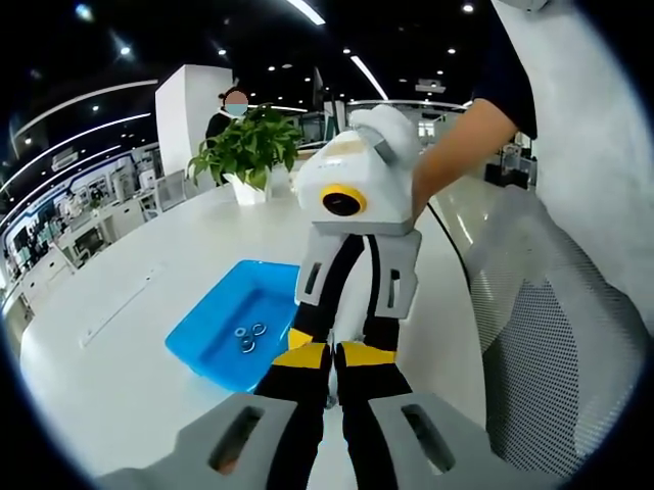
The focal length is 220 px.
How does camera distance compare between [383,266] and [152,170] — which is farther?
[152,170]

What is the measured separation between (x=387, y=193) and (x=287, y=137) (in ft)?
1.967

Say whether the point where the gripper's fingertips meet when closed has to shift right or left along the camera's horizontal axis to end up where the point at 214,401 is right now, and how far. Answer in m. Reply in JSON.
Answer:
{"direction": "left", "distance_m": 0.121}

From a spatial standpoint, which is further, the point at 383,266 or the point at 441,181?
the point at 441,181

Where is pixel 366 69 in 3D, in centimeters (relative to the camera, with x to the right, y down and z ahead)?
(73.9, -370.9, 337.6)

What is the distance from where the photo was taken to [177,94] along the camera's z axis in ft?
6.338

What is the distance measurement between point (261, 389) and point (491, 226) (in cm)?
37.4

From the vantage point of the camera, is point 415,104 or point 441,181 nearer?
point 441,181

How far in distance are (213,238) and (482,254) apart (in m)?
0.586

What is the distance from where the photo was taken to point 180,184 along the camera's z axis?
2017 millimetres

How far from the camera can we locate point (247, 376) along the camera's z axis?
180mm

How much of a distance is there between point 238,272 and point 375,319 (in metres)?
0.209

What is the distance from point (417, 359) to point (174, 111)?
3743 mm

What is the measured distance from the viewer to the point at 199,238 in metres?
0.500

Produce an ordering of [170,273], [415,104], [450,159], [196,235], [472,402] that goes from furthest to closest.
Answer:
[415,104]
[196,235]
[170,273]
[450,159]
[472,402]

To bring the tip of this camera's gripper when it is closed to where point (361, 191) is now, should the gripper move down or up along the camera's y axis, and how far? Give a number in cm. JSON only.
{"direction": "up", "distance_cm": 8.9}

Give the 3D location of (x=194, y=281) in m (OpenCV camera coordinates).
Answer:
(-0.249, 0.064, 0.334)

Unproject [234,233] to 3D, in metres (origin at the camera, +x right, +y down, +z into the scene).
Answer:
(-0.245, -0.033, 0.508)

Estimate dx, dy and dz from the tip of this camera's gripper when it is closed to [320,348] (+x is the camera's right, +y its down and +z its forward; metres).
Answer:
(-0.009, -0.005, -0.011)

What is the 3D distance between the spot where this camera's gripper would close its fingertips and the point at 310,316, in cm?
4.3

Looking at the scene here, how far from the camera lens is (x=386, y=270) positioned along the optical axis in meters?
0.145

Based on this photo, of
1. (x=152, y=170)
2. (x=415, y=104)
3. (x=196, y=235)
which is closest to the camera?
(x=196, y=235)

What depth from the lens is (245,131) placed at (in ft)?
1.881

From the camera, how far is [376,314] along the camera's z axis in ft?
0.443

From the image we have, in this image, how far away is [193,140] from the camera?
92.09 inches

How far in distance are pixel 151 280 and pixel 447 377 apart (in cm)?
53.1

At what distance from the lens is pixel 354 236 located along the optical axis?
0.553ft
